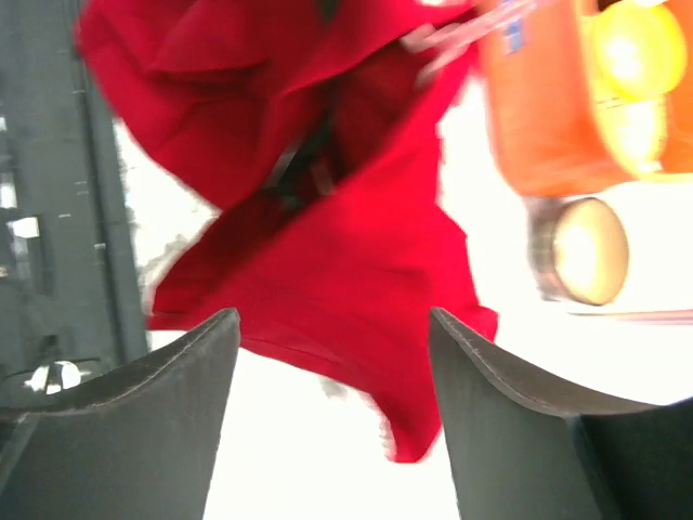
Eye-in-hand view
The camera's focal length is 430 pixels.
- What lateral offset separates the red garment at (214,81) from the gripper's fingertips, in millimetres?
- 108 millimetres to the left, more or less.
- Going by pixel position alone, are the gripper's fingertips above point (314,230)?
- No.
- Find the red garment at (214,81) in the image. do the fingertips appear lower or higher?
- The fingertips are lower in the image.
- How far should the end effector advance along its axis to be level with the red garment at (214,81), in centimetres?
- The red garment at (214,81): 27.4 centimetres.
